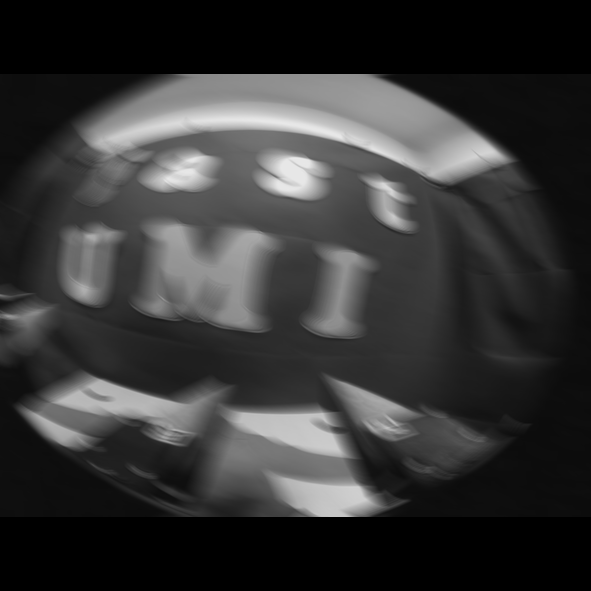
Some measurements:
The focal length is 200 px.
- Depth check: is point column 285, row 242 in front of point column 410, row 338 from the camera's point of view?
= Yes
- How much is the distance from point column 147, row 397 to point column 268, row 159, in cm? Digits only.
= 106.7
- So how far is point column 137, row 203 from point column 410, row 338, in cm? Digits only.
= 115.7
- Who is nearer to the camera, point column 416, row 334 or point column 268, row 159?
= point column 268, row 159
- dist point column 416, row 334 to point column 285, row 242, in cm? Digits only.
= 68.4
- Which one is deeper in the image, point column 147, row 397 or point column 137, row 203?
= point column 147, row 397
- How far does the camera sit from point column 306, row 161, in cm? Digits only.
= 55.2
